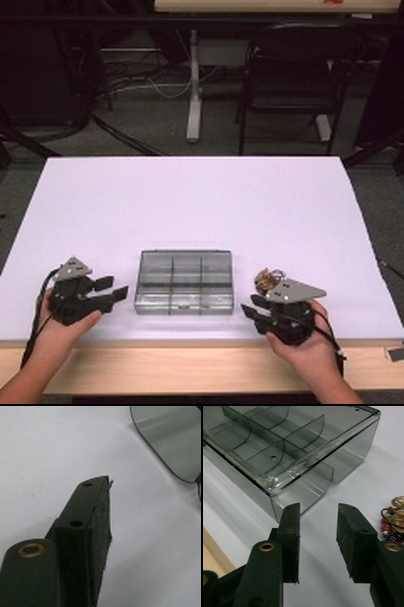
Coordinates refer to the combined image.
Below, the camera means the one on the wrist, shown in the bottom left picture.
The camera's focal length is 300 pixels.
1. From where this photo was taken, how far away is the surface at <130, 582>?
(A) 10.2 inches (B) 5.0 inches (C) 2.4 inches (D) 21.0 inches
(B) 5.0 inches
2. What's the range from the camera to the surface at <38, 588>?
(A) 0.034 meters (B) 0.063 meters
(B) 0.063 meters
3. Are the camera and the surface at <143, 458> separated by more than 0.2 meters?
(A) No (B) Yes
(A) No
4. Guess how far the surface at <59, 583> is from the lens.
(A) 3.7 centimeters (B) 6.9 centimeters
(B) 6.9 centimeters
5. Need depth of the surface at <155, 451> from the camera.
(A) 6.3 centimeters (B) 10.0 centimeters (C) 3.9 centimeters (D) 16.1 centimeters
(D) 16.1 centimeters
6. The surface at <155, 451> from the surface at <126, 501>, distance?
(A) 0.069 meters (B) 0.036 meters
(B) 0.036 meters
